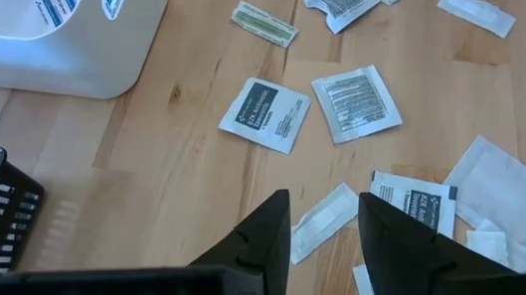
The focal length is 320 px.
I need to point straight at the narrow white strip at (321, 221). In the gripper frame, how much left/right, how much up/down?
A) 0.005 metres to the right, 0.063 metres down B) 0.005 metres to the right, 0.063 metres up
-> A) 0.005 metres to the right, 0.063 metres down
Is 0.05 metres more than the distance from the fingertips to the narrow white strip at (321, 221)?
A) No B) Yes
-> A) No
